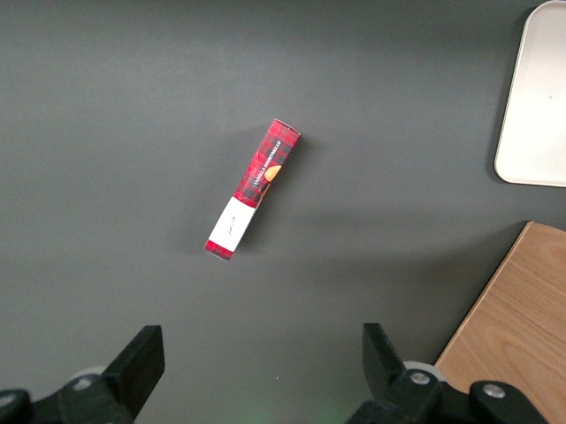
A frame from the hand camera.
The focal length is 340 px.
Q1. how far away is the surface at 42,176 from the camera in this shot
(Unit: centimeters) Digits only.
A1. 54.0

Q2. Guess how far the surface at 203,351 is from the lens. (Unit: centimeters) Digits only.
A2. 62.7

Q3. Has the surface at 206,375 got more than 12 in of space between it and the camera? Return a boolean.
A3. true

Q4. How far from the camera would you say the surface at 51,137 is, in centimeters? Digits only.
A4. 52.5

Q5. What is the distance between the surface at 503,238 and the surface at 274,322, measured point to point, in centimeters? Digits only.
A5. 41.6

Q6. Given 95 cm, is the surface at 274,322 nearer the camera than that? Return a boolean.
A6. true

